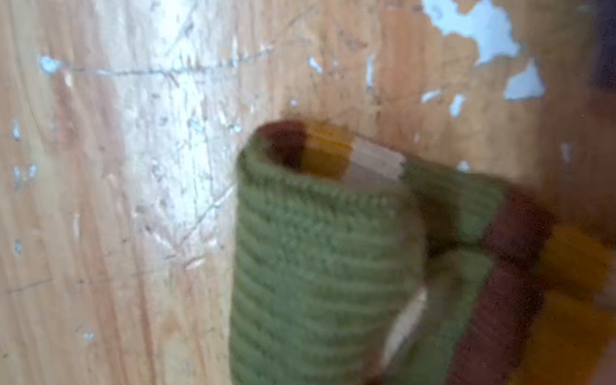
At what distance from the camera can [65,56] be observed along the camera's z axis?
8.4 cm

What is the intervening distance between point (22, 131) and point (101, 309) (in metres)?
0.04

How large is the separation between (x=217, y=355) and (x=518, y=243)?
0.07 m

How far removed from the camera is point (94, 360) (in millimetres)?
109

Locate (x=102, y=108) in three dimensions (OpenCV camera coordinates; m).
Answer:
(-0.042, -0.016, 0.087)

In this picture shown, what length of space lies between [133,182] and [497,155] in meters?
0.07

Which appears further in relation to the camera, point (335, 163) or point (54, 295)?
point (54, 295)

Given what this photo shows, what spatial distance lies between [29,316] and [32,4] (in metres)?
0.07

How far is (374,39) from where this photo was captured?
0.253 feet

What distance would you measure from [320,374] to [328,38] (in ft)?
0.17

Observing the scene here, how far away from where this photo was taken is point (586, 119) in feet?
0.26

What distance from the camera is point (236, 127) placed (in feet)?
0.28

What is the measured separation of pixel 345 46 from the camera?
7.8cm

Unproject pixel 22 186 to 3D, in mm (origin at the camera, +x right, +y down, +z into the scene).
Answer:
(-63, -1, 95)

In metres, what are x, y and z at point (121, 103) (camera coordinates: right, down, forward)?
(-0.038, -0.017, 0.086)

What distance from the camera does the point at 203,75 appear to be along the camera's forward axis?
82mm

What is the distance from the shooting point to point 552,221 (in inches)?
3.23

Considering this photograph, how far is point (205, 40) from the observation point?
80mm

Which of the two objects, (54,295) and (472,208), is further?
(54,295)

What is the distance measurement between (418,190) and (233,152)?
0.04 meters
